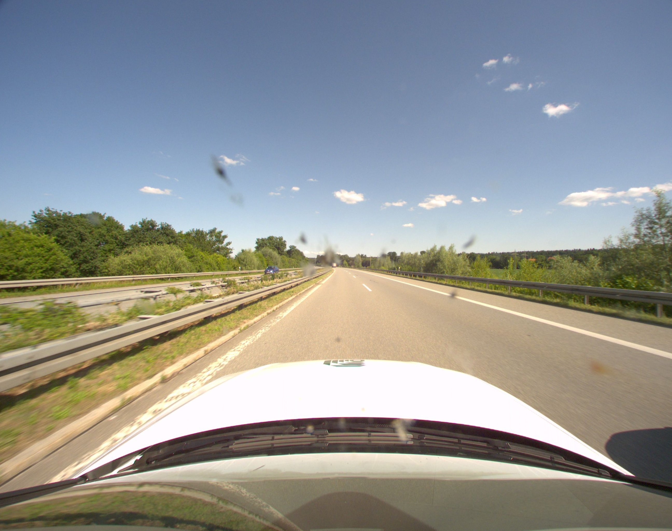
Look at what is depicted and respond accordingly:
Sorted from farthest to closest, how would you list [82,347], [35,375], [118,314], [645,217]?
[645,217], [118,314], [82,347], [35,375]

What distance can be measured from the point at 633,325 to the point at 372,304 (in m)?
6.96

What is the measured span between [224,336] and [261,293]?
3.84m

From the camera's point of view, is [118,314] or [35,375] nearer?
[35,375]

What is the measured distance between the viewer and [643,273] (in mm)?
10940

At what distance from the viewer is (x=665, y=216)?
10.7 m

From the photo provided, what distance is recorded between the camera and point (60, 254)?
1699 centimetres

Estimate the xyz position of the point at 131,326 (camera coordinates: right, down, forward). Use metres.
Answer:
(-3.38, 1.00, 4.06)

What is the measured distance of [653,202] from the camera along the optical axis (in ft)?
35.2

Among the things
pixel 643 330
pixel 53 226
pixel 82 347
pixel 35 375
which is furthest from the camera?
pixel 53 226

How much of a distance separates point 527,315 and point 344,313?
5532mm

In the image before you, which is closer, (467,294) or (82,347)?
(82,347)

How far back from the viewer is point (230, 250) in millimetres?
66542

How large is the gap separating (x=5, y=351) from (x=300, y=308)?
7162mm

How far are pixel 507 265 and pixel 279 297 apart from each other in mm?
20812

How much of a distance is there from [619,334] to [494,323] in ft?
7.26

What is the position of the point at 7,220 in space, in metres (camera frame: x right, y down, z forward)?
(-20.37, -2.63, 15.35)

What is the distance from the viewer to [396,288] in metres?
16.3

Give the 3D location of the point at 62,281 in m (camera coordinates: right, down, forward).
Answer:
(-16.12, 1.02, 14.56)

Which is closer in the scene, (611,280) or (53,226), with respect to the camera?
(611,280)

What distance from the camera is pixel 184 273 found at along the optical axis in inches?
1133

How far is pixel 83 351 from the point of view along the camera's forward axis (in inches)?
116

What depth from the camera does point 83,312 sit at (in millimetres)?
4048
